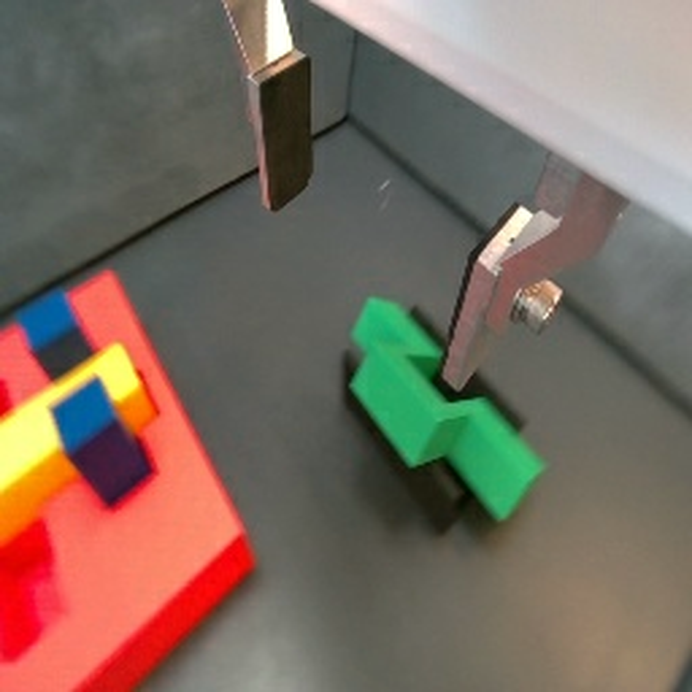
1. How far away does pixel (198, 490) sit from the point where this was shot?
Around 278 millimeters.
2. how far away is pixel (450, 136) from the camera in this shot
Around 506 millimeters.
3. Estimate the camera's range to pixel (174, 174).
Around 489 millimeters.
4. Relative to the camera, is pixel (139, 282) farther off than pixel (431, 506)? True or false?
True.
